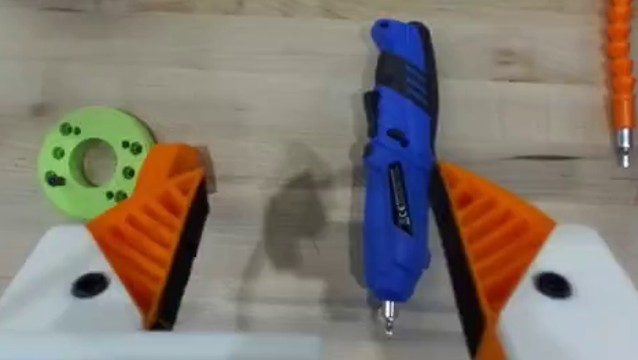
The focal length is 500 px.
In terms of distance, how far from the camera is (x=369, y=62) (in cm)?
39.8

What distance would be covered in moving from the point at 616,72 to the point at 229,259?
0.33m

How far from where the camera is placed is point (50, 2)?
1.326 feet

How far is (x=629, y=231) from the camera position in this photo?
391mm

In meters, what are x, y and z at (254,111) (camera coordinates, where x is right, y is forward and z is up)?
(-0.052, 0.398, 0.055)

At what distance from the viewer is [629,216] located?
39.1cm

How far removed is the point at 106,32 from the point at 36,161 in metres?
0.12

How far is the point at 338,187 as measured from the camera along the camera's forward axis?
395 mm

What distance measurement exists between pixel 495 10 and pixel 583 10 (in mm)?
69

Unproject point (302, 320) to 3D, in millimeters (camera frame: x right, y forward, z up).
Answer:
(-13, 392, -108)

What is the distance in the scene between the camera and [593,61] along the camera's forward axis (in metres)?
0.40

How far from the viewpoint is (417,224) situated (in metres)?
0.35

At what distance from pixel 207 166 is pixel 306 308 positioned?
0.13 m

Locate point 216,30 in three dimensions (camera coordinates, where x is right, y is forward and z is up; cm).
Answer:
(-8.4, 40.1, 12.2)

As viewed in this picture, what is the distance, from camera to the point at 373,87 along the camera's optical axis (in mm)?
397

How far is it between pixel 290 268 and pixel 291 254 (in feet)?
0.04

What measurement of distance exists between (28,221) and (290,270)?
213 mm

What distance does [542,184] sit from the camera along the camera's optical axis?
39.3 cm
